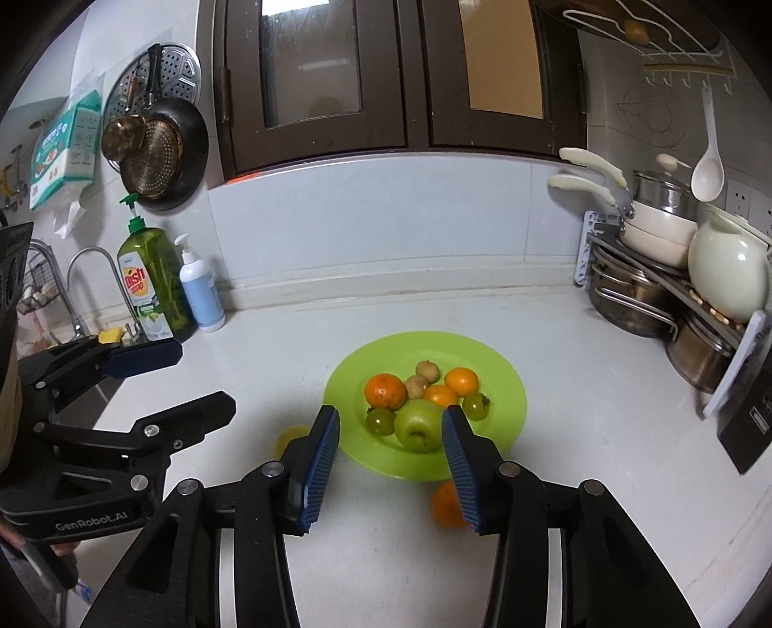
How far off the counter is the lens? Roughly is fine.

It's 252 millimeters up.

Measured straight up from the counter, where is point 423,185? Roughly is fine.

Its height is 195 millimeters.

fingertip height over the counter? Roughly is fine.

The drop is 149 millimeters.

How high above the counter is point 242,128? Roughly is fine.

It's 356 millimeters up.

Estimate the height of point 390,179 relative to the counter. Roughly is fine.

It's 208 millimeters up.

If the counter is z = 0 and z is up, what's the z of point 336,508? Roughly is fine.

It's 0 millimeters up.

